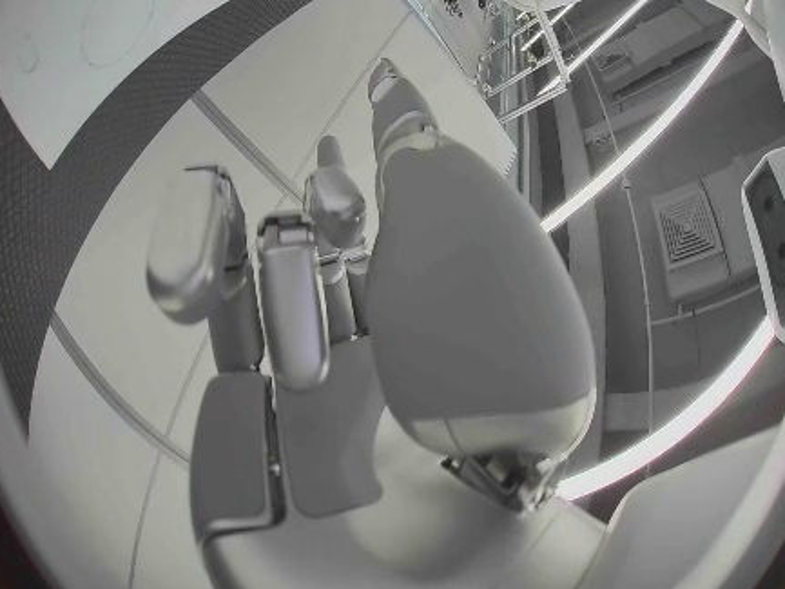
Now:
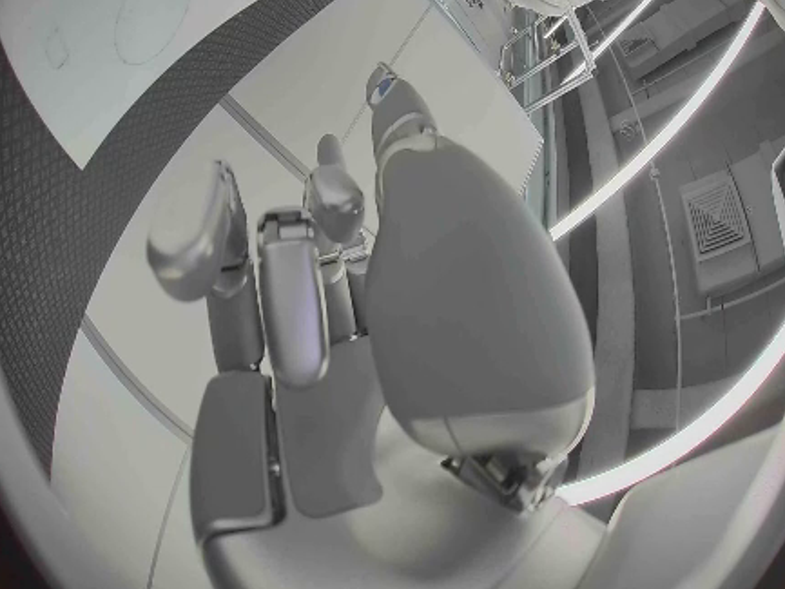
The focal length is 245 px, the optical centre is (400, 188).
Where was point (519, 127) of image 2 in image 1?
[494, 136]
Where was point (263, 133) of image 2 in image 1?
[235, 133]
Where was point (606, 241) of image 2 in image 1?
[577, 249]
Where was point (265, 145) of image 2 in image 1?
[236, 146]
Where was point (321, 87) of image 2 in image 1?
[295, 89]
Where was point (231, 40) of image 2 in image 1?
[198, 42]
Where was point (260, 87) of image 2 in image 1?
[233, 86]
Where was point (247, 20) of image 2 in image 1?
[215, 22]
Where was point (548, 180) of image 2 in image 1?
[521, 189]
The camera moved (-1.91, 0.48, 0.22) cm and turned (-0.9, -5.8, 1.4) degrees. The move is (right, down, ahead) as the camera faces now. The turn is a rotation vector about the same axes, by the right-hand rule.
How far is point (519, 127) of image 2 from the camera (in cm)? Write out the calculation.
Match in image 1: (494, 136)
Lens distortion: too large to triangulate
Depth by eye: about 139.6 cm
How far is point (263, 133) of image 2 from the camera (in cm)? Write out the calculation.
Match in image 1: (235, 133)
Lens distortion: too large to triangulate
Depth by eye: about 83.8 cm
